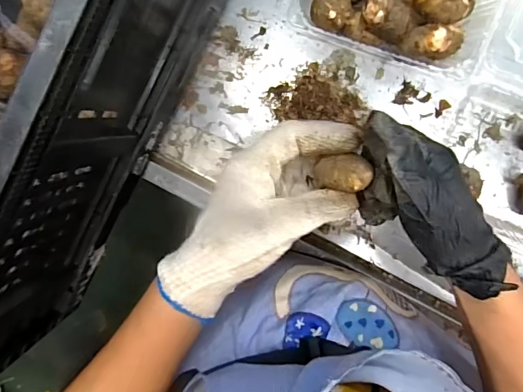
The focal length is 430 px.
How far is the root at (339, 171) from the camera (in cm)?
28.6
